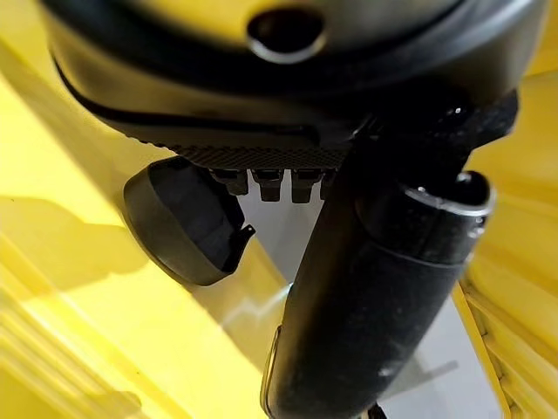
Determine whether the point at (458,219) is located at a distance greater than 200 mm from the camera. True or false?

false

Camera-wise, the point at (134,78) or the point at (177,150), which is closer?

point at (134,78)

Let me check the distance from the point at (330,282) to the point at (177,150). Report lengths in millimetres. Digits only.

61

Looking at this photo, what's the depth of the point at (313,247) (millimetres)? Digits only.

81

Along the viewing direction, how far away is the point at (378,275) (millimetres)? Digits only.

72

